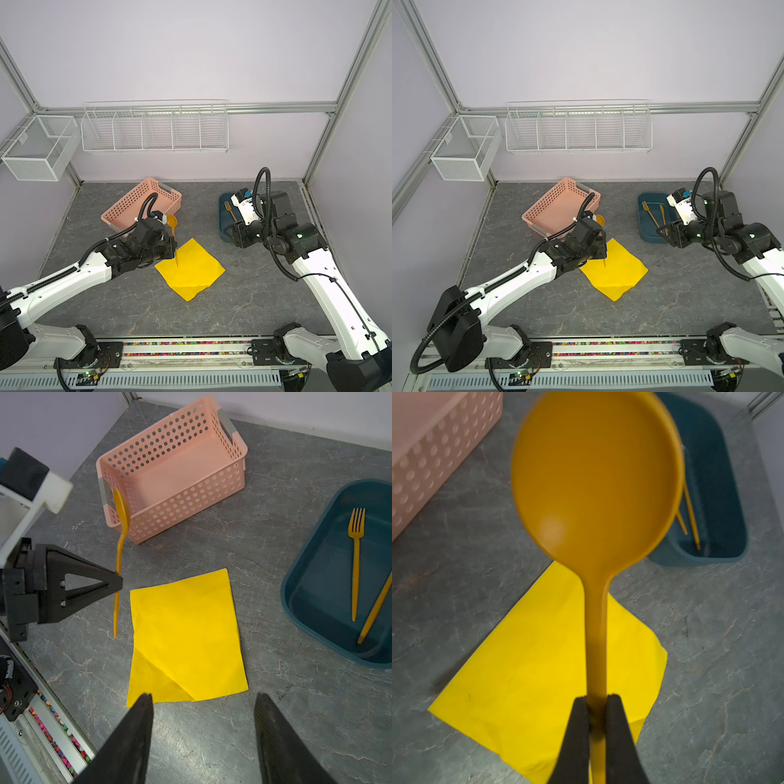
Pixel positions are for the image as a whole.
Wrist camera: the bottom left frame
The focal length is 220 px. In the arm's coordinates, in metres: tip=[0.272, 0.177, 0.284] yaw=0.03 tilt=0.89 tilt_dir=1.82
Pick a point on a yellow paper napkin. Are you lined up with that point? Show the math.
Yellow paper napkin: at (183, 637)
Where the gripper would land if lowered straight down: (247, 685)
Error right in the image ≈ -0.106 m
Error up in the image ≈ 0.074 m
Image right, in the arm's axes = (cos(yaw), sin(yaw)) = (cos(0.03), sin(0.03)) = (1.000, 0.030)
Image up, in the arm's axes = (-sin(yaw), cos(yaw)) = (-0.030, 1.000)
Move = error right × image right + error up × image up = -0.106 × (1.000, 0.030) + 0.074 × (-0.030, 1.000) = (-0.108, 0.071) m
New position = tip + move = (0.272, 0.177) + (-0.108, 0.071) = (0.164, 0.248) m
Distance to move = √((-0.108)² + 0.071²) = 0.129 m
Lined up (within 0.02 m)? 0.129 ≥ 0.02, so no
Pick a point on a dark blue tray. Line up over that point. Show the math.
Dark blue tray: at (321, 582)
Where the gripper would land if lowered straight down: (247, 685)
Error right in the image ≈ 0.131 m
Error up in the image ≈ 0.146 m
Image right, in the arm's axes = (cos(yaw), sin(yaw)) = (cos(0.03), sin(0.03)) = (1.000, 0.030)
Image up, in the arm's axes = (-sin(yaw), cos(yaw)) = (-0.030, 1.000)
Move = error right × image right + error up × image up = 0.131 × (1.000, 0.030) + 0.146 × (-0.030, 1.000) = (0.127, 0.150) m
New position = tip + move = (0.272, 0.177) + (0.127, 0.150) = (0.399, 0.327) m
Distance to move = √(0.127² + 0.150²) = 0.197 m
Already lined up (within 0.02 m)? 0.197 ≥ 0.02, so no
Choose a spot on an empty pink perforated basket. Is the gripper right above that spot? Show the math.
Empty pink perforated basket: at (183, 504)
Where the gripper would land if lowered straight down: (247, 685)
Error right in the image ≈ -0.096 m
Error up in the image ≈ 0.312 m
Image right, in the arm's axes = (cos(yaw), sin(yaw)) = (cos(0.03), sin(0.03)) = (1.000, 0.030)
Image up, in the arm's axes = (-sin(yaw), cos(yaw)) = (-0.030, 1.000)
Move = error right × image right + error up × image up = -0.096 × (1.000, 0.030) + 0.312 × (-0.030, 1.000) = (-0.105, 0.309) m
New position = tip + move = (0.272, 0.177) + (-0.105, 0.309) = (0.167, 0.486) m
Distance to move = √((-0.105)² + 0.309²) = 0.326 m
Lined up (within 0.02 m)? 0.326 ≥ 0.02, so no
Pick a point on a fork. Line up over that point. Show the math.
Fork: at (356, 561)
Where the gripper would land if lowered straight down: (247, 685)
Error right in the image ≈ 0.186 m
Error up in the image ≈ 0.170 m
Image right, in the arm's axes = (cos(yaw), sin(yaw)) = (cos(0.03), sin(0.03)) = (1.000, 0.030)
Image up, in the arm's axes = (-sin(yaw), cos(yaw)) = (-0.030, 1.000)
Move = error right × image right + error up × image up = 0.186 × (1.000, 0.030) + 0.170 × (-0.030, 1.000) = (0.181, 0.176) m
New position = tip + move = (0.272, 0.177) + (0.181, 0.176) = (0.453, 0.353) m
Distance to move = √(0.181² + 0.176²) = 0.252 m
Already lined up (within 0.02 m)? 0.252 ≥ 0.02, so no
